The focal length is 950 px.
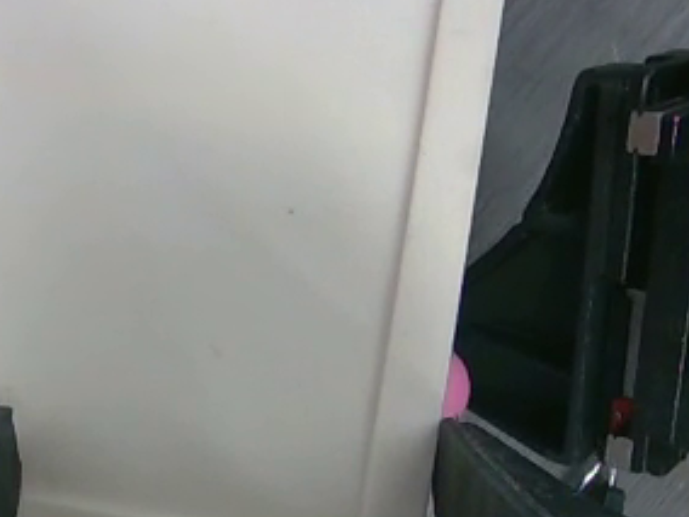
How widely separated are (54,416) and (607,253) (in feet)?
0.45

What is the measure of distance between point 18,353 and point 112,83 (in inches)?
1.78

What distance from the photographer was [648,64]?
0.745 ft

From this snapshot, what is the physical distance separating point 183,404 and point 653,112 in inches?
4.78

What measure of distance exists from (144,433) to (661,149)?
0.416ft

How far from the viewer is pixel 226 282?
14.6 cm

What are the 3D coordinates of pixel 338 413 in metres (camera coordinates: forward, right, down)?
(0.143, -0.001, 0.023)

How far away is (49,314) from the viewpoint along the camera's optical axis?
144 millimetres

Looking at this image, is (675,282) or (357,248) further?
(675,282)

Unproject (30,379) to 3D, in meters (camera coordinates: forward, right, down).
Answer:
(0.142, -0.049, 0.019)

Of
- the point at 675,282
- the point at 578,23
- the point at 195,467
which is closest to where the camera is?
the point at 195,467

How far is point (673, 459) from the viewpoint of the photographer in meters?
0.23

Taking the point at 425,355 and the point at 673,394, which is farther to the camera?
the point at 673,394

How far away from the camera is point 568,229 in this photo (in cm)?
23.9

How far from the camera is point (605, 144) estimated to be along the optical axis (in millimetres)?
220

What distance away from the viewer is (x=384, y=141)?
0.15 meters

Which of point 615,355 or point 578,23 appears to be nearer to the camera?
point 615,355

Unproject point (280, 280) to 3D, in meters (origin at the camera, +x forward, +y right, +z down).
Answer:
(0.146, -0.010, 0.003)

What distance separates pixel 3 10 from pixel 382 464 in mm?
94

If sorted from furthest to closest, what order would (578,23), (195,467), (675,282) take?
(578,23) > (675,282) > (195,467)

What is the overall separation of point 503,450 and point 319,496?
0.097ft

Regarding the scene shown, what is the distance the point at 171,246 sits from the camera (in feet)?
0.48

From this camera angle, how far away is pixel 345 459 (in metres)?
0.14
